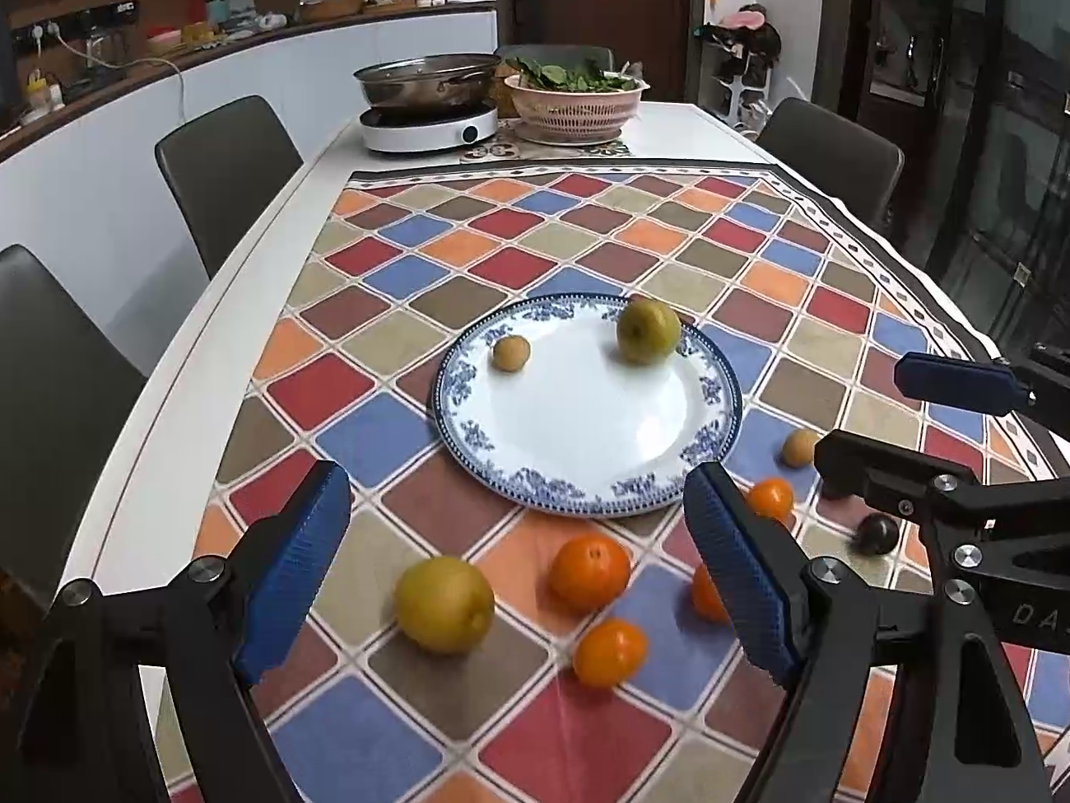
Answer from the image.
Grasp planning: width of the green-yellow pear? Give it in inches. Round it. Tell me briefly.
Looks like 2 inches.

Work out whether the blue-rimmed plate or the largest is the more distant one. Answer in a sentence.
I'd go with the blue-rimmed plate.

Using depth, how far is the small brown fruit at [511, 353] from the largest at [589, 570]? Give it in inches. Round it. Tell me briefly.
Estimated: 7 inches.

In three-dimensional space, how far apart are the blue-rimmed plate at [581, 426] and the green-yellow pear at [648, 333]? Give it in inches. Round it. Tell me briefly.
Around 3 inches.

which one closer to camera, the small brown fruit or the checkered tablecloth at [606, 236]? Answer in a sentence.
The small brown fruit is nearer the lens.

